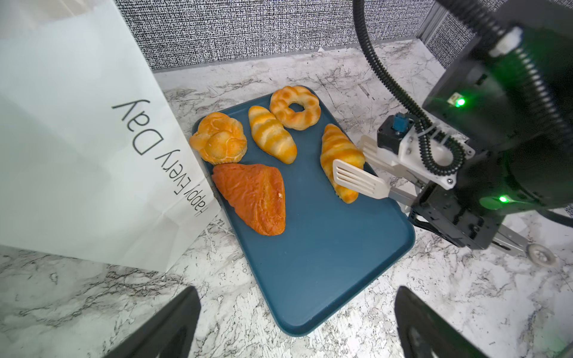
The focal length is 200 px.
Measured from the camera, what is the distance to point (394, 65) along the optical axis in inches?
21.53

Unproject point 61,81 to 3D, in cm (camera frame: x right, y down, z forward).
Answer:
(-10.7, -4.4, 9.2)

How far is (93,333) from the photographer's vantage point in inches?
9.73

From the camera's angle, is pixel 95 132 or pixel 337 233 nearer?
pixel 95 132

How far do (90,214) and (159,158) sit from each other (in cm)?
5.6

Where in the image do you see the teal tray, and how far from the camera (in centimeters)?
[325,248], 32.1 centimeters

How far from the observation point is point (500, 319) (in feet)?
1.044

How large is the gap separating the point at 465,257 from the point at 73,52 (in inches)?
20.10

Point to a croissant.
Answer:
(339, 155)

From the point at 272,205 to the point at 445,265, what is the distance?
12.19 inches

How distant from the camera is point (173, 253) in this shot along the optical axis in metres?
0.271

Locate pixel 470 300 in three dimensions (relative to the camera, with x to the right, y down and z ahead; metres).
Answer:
(0.285, 0.178, 0.324)

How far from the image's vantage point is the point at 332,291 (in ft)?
0.979

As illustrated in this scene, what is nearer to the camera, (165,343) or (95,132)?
(165,343)

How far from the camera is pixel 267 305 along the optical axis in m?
0.273

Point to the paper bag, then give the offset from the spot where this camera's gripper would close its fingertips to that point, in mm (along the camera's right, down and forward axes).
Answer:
(78, 139), offset (-119, -73, 15)

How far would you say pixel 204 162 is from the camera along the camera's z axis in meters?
0.353

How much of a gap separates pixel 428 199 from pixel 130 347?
0.781 feet

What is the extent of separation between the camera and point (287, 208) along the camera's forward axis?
338 millimetres
